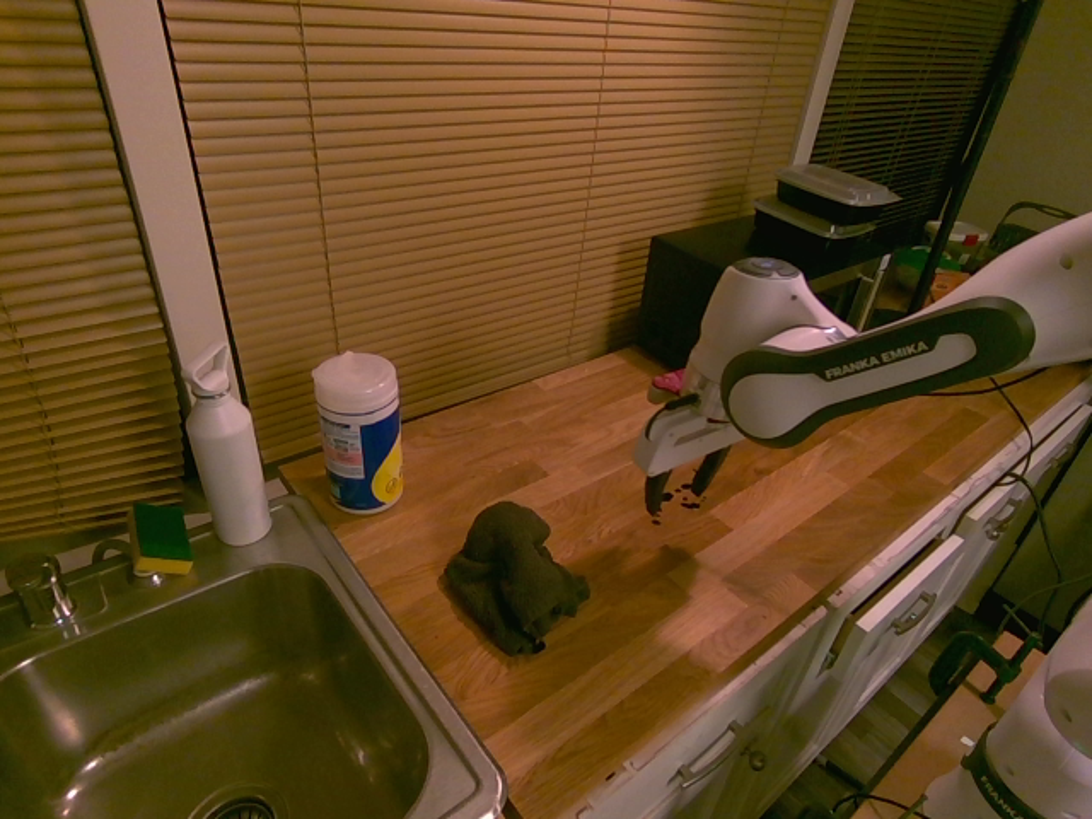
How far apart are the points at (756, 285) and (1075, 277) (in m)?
0.256
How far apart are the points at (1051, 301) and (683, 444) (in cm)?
38.1
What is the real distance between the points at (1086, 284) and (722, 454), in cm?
45.1
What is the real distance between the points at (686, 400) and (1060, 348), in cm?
34.5
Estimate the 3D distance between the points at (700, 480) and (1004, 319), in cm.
46.4
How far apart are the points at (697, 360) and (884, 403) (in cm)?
22.7
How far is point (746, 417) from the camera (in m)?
0.632
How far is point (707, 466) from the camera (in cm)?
90.0
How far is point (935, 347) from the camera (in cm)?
53.0
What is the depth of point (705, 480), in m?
0.909
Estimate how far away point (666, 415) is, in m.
0.760
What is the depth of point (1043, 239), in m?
0.517
